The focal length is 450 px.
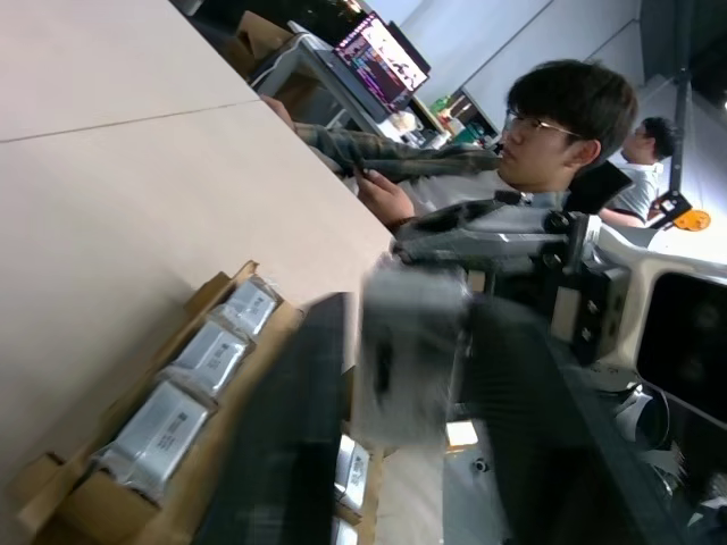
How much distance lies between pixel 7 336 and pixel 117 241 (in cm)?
10.0

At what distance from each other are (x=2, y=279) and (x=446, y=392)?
23.8 centimetres

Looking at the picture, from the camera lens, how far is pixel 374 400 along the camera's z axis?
10.0 cm

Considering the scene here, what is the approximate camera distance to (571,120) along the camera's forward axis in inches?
32.48

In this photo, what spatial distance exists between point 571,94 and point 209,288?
798mm

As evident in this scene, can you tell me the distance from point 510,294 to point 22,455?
0.21 meters

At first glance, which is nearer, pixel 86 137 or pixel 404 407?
pixel 404 407

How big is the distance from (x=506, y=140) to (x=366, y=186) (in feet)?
1.04

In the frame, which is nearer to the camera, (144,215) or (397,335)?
(397,335)

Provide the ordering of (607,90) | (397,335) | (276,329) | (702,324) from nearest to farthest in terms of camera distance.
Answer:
(397,335)
(702,324)
(276,329)
(607,90)

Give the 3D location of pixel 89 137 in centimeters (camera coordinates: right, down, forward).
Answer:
(-20.7, -10.4, 33.3)

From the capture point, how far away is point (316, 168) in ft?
2.17

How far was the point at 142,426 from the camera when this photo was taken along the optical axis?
0.17 m

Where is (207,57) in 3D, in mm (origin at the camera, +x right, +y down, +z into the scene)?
(-222, -312, 630)

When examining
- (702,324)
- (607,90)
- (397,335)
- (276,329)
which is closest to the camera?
(397,335)

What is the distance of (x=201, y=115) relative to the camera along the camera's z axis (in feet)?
1.62

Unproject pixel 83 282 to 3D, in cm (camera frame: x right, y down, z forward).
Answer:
(-16.1, 0.4, 25.4)

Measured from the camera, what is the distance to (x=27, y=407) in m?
0.20

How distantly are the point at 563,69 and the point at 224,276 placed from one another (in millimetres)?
814

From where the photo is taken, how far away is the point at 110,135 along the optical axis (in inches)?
13.93

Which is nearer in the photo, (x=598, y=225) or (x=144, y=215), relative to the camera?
(x=598, y=225)

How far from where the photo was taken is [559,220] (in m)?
0.15

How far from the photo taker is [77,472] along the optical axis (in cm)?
14.7
